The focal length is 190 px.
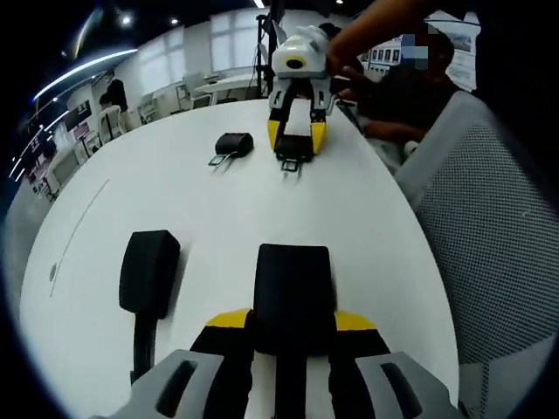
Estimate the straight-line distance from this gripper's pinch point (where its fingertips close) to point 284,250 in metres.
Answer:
0.04

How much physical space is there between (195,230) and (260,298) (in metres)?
0.11

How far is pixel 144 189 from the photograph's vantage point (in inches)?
8.52

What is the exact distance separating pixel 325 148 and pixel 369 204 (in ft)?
0.42

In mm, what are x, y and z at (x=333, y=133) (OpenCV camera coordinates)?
(84, -170, 313)

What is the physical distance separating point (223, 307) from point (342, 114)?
0.49 meters

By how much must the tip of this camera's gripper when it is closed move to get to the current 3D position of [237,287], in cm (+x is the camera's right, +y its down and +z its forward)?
(-4.3, -1.0, 1.7)

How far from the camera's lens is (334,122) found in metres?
0.36

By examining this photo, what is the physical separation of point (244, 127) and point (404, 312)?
1.300 ft

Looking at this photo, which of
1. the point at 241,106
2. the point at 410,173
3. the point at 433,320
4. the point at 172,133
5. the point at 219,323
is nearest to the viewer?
the point at 219,323

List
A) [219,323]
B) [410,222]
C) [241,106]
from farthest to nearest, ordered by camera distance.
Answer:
1. [241,106]
2. [410,222]
3. [219,323]

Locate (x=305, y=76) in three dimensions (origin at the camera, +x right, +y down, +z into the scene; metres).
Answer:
(0.025, -0.222, 0.212)

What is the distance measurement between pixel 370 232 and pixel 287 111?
223mm

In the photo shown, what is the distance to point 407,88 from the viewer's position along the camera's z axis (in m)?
0.50

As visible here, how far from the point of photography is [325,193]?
0.20m

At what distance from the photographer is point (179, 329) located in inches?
4.18

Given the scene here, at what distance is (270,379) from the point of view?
88 mm

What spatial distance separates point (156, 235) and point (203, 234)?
0.155ft

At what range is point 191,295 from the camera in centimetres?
12.6

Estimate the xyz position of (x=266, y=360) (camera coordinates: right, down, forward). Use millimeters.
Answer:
(-15, 91, 97)

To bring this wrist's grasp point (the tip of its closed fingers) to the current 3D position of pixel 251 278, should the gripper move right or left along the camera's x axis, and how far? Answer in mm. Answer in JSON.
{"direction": "left", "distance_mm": 32}

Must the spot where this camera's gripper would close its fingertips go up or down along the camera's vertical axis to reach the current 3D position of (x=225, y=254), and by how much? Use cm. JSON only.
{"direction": "up", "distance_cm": 3.2}

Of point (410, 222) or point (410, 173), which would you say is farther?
point (410, 173)

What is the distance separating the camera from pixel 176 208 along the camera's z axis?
0.19 meters

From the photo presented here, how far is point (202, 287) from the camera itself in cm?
13.1

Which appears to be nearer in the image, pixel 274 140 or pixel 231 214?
pixel 231 214

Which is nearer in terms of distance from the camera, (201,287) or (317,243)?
(201,287)
